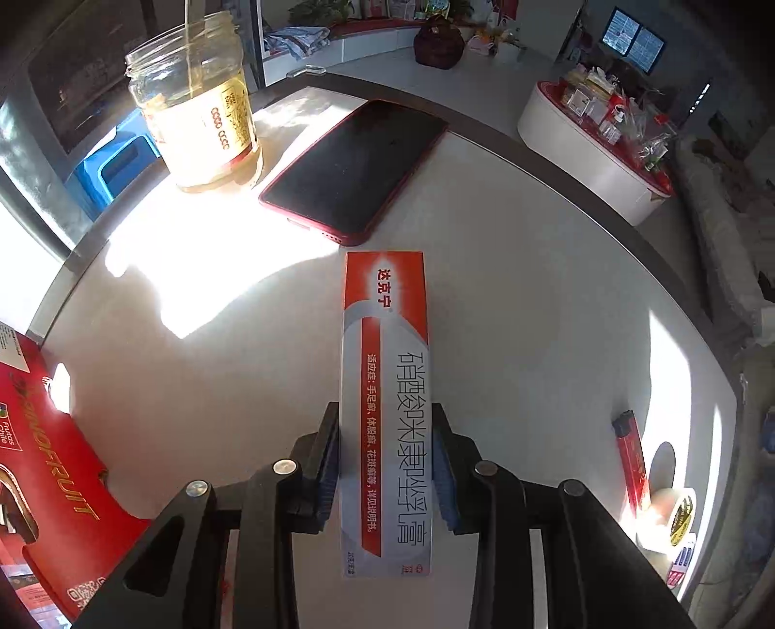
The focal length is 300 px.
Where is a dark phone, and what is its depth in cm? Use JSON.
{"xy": [353, 169], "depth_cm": 15.6}
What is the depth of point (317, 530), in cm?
6.1
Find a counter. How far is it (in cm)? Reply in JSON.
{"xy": [508, 300], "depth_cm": 14.5}
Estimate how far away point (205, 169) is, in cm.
13.0
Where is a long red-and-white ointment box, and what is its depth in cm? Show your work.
Location: (385, 387)
Opposite edges: (339, 414), (431, 414)
Apparent size = 431 - 339 = 92 px
Physical size ~ 2.9 cm
Depth = focal length * physical size / apparent size = 300 * 2.9 / 92 = 9.5 cm
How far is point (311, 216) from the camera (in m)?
0.14
